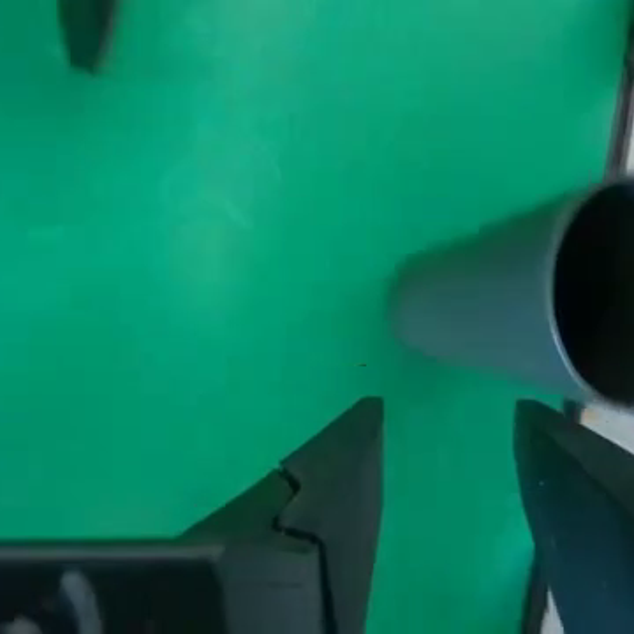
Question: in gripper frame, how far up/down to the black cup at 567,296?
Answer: down 22mm

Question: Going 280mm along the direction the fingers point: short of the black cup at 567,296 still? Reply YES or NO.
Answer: NO

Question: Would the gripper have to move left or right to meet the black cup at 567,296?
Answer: right

